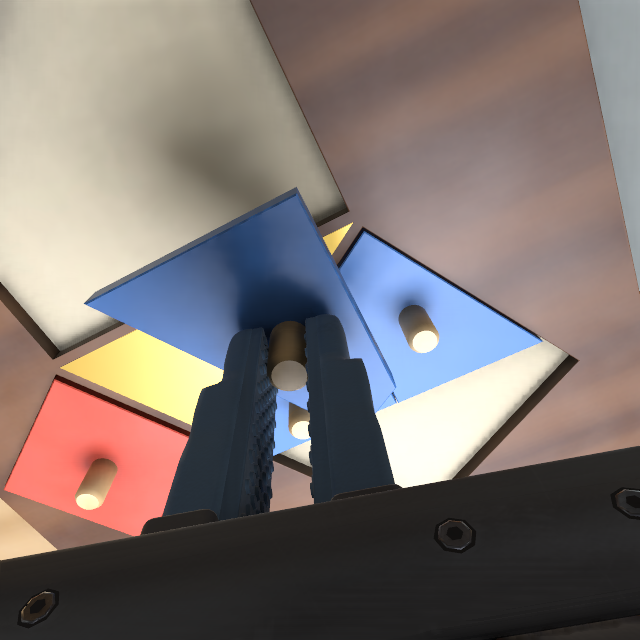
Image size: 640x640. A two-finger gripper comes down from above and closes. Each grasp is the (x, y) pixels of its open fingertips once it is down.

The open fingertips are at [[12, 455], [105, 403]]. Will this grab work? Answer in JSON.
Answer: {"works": false, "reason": "misses"}

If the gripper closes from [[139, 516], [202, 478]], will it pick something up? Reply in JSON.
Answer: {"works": false, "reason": "misses"}

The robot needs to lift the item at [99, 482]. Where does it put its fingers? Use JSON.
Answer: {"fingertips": [[44, 455], [157, 488]]}

